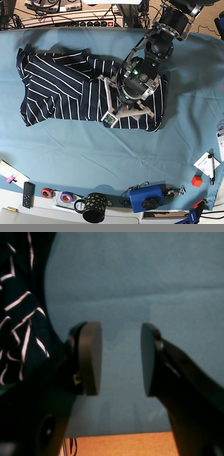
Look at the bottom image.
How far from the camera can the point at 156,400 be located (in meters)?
0.203

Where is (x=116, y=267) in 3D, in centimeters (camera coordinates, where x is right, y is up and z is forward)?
(0.5, 9.4, 21.1)

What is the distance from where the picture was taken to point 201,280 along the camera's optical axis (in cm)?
20.5

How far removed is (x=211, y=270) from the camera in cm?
20.5

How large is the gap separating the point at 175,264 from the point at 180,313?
0.202 ft

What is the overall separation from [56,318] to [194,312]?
16.9 centimetres

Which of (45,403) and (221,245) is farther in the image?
(221,245)

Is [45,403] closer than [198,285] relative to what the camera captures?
Yes

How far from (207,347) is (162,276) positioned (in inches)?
4.03

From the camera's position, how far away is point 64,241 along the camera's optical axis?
0.215 metres

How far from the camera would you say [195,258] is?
0.676 feet

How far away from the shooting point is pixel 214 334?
20.2cm

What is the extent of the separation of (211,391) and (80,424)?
184mm

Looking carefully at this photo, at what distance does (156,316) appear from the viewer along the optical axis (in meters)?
0.206

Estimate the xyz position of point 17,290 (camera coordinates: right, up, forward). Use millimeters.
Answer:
(-108, 61, 199)

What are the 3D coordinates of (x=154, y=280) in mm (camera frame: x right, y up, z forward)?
(53, 78, 208)

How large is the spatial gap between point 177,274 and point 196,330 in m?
0.072

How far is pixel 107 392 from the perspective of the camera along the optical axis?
206 mm

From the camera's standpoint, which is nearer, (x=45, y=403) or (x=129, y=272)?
(x=45, y=403)

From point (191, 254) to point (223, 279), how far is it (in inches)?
1.97

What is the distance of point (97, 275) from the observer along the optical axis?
0.211 metres
